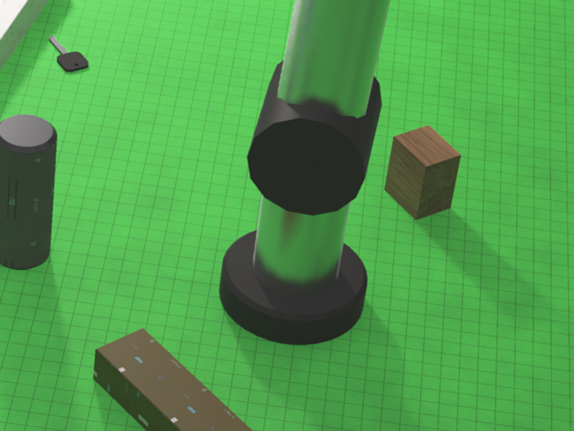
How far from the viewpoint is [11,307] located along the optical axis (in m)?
1.971

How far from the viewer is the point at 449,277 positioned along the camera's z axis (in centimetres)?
206.6

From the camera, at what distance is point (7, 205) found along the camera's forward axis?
1.963 metres

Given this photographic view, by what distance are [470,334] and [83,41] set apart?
1.740 feet

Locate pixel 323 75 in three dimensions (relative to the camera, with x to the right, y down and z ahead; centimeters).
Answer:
(2.9, -11.0, 182.7)

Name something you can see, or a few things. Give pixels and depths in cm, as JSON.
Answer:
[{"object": "block", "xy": [422, 172], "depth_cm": 209.4}, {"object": "can", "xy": [26, 190], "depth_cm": 195.1}]

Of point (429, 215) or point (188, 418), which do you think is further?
point (429, 215)

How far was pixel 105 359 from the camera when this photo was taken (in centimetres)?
188.4

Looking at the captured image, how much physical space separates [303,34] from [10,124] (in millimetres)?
284

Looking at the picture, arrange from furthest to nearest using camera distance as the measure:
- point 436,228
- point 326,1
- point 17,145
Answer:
point 436,228 > point 17,145 > point 326,1

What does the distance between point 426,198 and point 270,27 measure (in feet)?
1.053

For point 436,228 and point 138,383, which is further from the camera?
point 436,228

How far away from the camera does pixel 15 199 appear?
1956 mm

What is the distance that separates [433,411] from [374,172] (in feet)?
1.055

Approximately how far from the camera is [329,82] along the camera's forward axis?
1.830m

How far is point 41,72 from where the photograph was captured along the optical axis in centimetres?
224.0

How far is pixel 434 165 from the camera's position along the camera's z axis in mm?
2093

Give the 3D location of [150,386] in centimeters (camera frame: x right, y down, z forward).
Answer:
(-10.9, 13.7, 186.3)
